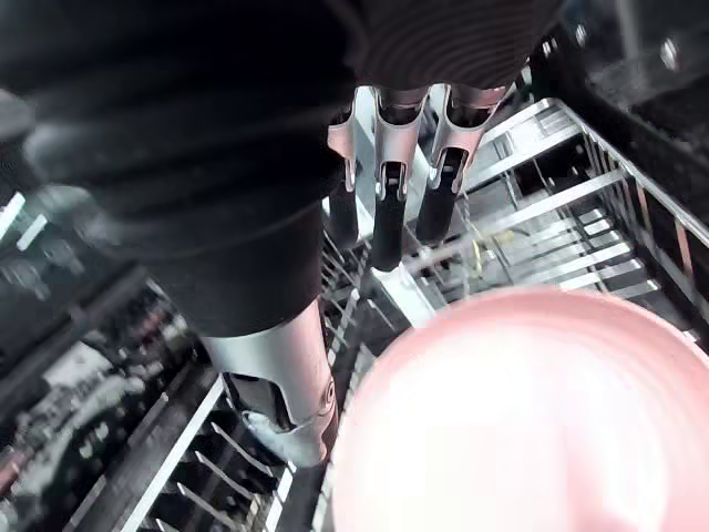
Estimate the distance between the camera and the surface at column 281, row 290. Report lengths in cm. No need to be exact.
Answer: 7 centimetres
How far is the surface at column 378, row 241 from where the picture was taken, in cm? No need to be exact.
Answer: 17 centimetres
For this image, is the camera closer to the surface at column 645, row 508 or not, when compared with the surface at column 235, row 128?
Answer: no
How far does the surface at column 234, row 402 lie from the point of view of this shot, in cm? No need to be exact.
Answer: 9 centimetres
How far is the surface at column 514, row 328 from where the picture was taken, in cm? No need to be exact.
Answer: 19 centimetres
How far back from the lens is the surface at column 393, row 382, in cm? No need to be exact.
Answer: 19 centimetres
